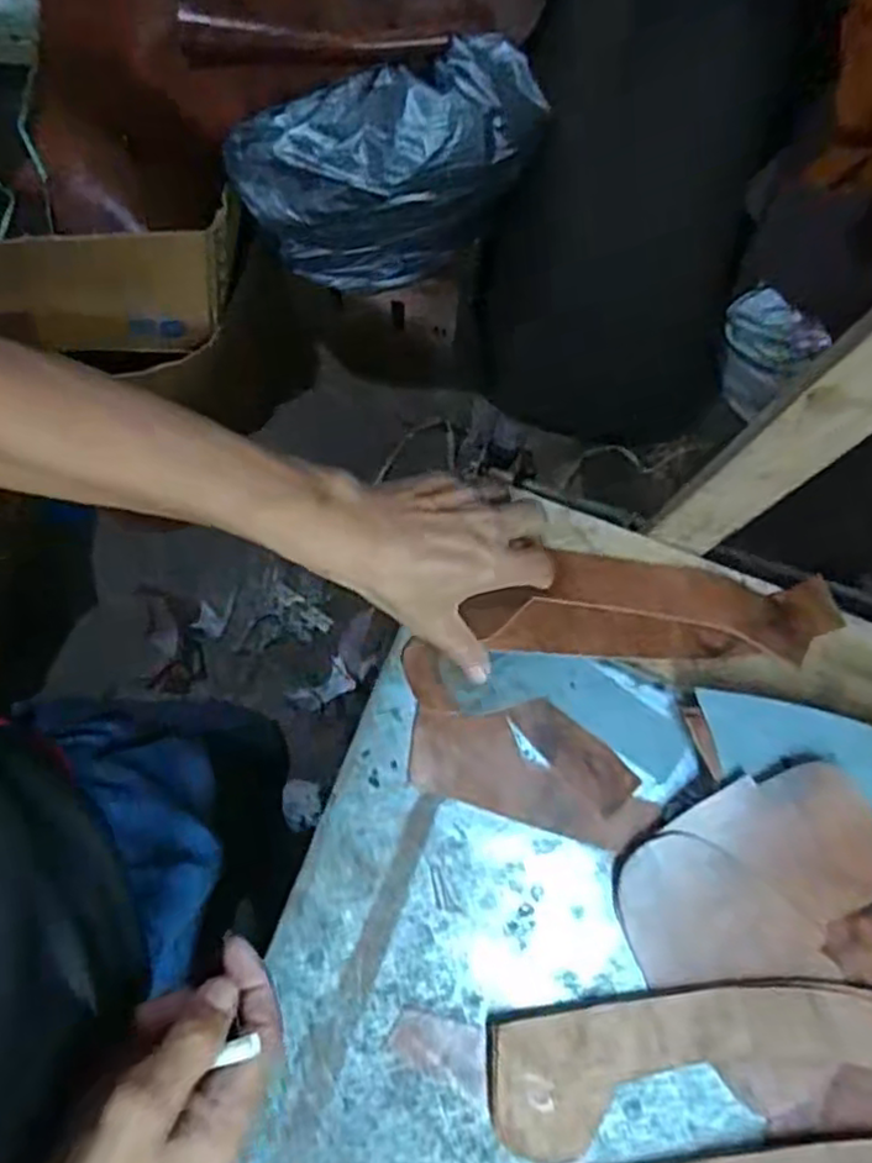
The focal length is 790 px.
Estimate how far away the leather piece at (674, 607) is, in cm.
49.4
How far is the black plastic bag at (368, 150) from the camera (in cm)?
110.6
